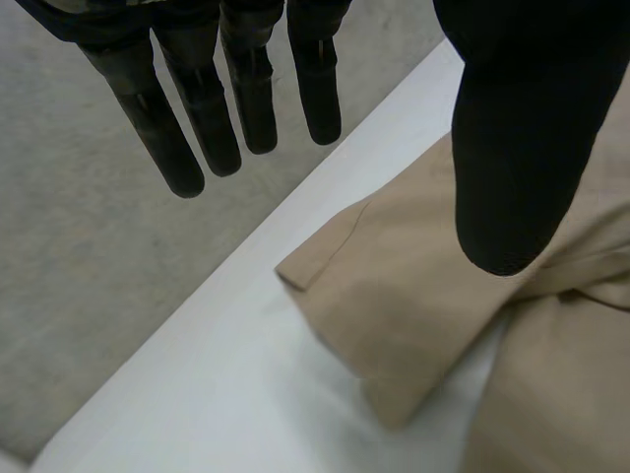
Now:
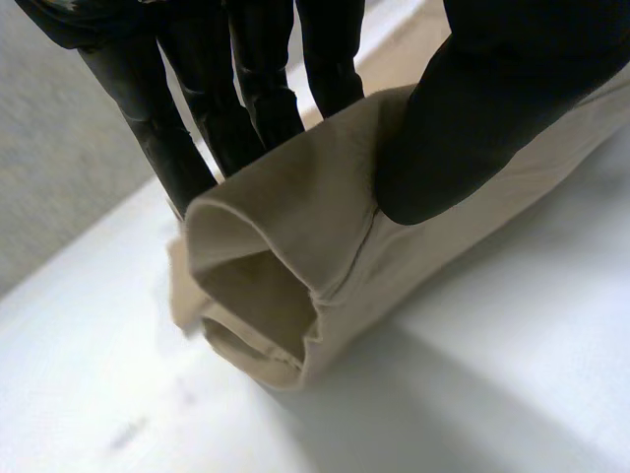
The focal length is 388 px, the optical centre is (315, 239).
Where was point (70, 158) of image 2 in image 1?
[184, 256]
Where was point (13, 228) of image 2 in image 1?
[133, 341]
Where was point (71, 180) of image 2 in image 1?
[186, 280]
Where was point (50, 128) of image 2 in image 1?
[163, 228]
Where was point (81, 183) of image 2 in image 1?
[196, 282]
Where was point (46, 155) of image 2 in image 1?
[161, 257]
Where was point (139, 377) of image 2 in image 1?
out of view
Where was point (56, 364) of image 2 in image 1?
out of view
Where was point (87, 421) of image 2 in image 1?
out of view
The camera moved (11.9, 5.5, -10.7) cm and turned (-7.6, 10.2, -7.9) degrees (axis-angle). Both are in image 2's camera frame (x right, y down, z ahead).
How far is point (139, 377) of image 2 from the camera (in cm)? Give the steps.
In image 1: out of view, so can't triangulate
Depth ≈ 29.2 cm
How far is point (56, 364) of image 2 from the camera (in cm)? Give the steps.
In image 1: out of view, so can't triangulate
Depth ≈ 37.4 cm
